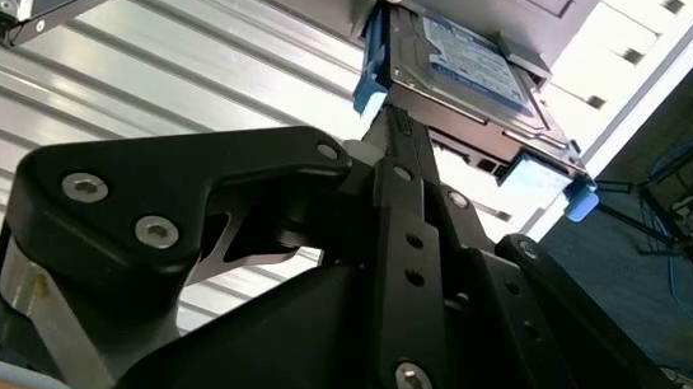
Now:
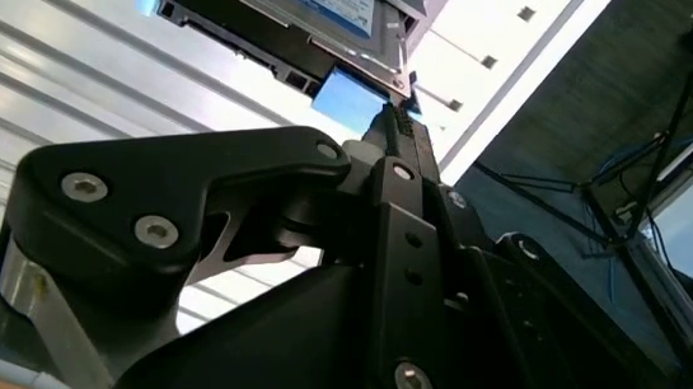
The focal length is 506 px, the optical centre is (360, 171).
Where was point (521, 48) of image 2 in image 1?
[629, 89]
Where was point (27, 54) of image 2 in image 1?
[167, 126]
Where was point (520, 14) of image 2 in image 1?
[625, 56]
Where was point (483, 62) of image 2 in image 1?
[590, 102]
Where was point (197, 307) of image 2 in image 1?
hidden
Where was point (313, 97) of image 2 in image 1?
[500, 177]
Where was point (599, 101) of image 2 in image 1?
hidden
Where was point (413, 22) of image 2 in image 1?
[540, 80]
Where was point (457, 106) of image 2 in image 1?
hidden
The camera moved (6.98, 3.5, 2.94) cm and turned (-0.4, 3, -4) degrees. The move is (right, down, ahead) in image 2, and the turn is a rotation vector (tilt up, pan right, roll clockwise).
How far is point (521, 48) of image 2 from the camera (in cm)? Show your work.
In image 1: (629, 89)
Lens distortion: small
Corrected for the turn = (629, 89) rotated by (0.4, -3, 4) degrees = (601, 105)
Disparity in x = 601 - 521 = 80 px
Pixels from centre = 601 - 360 = 241 px
Depth = (focal length * move right - pixels from centre * move ahead) / disparity = (506 * 6.98 - 241 * 2.94) / 80 = (3531.88 - 708.54) / 80 = 2823.34 / 80 = 35.3 cm
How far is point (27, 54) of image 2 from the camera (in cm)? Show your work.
In image 1: (167, 126)
Lens distortion: small
Corrected for the turn = (167, 126) rotated by (0.4, -3, 4) degrees = (140, 107)
Disparity in x = 140 - 27 = 113 px
Pixels from centre = 140 - 360 = -220 px
Depth = (focal length * move right - pixels from centre * move ahead) / disparity = (506 * 6.98 - (-220) * 2.94) / 113 = (3531.88 - (-646.8)) / 113 = 4178.68 / 113 = 37.0 cm
